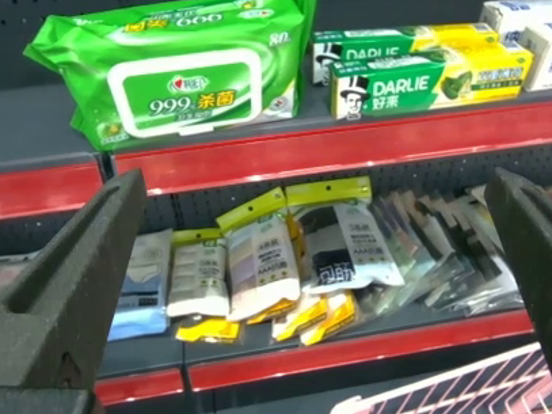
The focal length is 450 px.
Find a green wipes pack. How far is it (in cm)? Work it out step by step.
Position in the image: (179, 71)
Edge pixels: (66, 85), (304, 49)
Size in pixels = sqrt((304 - 66)**2 + (85 - 49)**2) = 241 px
Physical size ~ 18.9 cm
Depth = focal length * physical size / size in pixels = 450 * 18.9 / 241 = 35.3 cm
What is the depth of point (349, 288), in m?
0.825
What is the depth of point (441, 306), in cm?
101.1
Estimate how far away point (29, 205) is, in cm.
40.5
